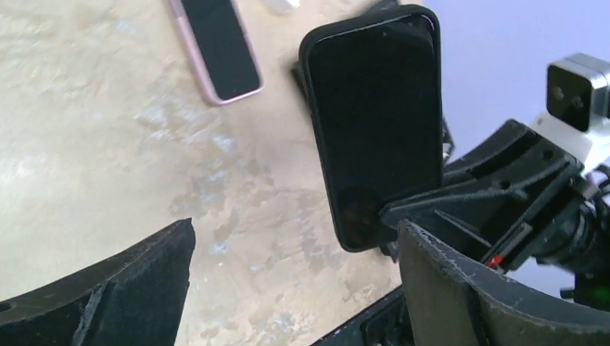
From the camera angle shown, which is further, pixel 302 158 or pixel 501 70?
pixel 501 70

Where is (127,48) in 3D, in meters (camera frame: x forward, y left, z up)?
(0.337, 0.150, 0.105)

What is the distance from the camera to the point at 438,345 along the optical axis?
0.10 metres

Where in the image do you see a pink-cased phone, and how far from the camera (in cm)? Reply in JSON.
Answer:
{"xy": [208, 22], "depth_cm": 38.6}

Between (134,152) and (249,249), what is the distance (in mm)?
149

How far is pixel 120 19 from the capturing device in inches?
13.19

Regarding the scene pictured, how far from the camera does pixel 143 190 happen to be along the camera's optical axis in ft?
1.10

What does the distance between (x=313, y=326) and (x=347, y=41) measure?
367 mm

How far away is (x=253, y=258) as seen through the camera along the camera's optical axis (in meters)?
0.41

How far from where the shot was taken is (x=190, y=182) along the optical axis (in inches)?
14.56

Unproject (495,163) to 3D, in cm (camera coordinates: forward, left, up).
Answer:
(27.0, -13.1, 0.6)

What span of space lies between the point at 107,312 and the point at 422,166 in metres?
0.20

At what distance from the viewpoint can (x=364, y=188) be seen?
0.796 ft

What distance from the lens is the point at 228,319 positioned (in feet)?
1.26

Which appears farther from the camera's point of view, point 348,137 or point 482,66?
point 482,66

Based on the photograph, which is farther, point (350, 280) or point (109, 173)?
point (350, 280)

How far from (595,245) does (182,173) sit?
339mm

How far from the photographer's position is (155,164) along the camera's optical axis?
1.136ft
